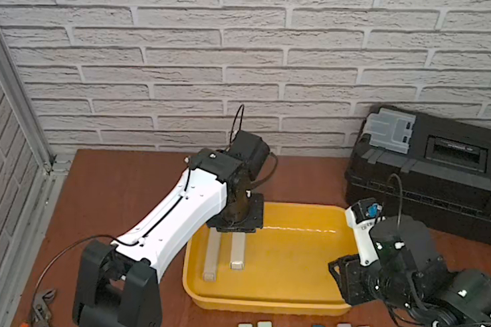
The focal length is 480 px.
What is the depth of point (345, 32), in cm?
100.4
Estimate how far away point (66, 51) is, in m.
1.039
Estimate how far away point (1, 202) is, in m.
1.061
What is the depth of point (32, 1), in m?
0.953
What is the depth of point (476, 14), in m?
0.974
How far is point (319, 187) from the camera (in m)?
1.174
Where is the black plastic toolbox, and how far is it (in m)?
(453, 177), 0.976 m
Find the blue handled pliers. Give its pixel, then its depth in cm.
(40, 311), 94.6 cm
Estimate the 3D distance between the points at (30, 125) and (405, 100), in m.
0.895
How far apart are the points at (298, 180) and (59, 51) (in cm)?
61.5
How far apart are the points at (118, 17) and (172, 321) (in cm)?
62.3
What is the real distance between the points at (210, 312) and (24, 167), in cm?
60.6
